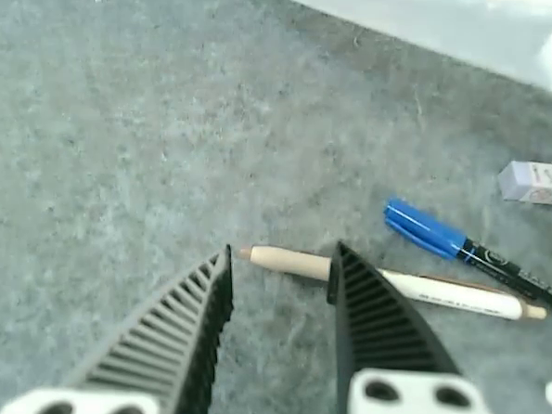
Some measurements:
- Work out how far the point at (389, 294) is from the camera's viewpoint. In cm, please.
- 10.4 centimeters
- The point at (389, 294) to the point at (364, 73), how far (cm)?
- 16.7 centimeters
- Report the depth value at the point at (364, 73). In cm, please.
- 23.8 centimeters
